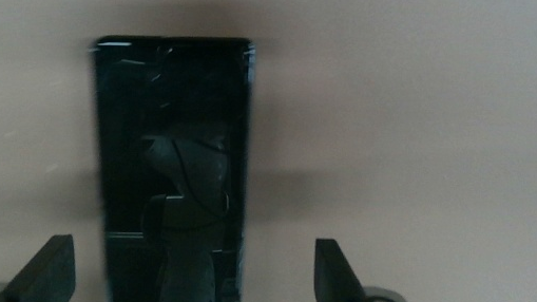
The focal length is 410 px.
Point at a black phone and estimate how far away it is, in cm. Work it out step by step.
Location: (172, 94)
Endpoints: (100, 182), (245, 184)
Size in pixels = √((245 − 100)² + (184 − 182)²) = 145 px
Actual size ≈ 6.4 cm
Depth = focal length × actual size ÷ size in pixels = 410 × 6.4 ÷ 145 = 18.1 cm
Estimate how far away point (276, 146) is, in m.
0.200
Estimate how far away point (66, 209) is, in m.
0.204
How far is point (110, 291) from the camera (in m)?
0.196
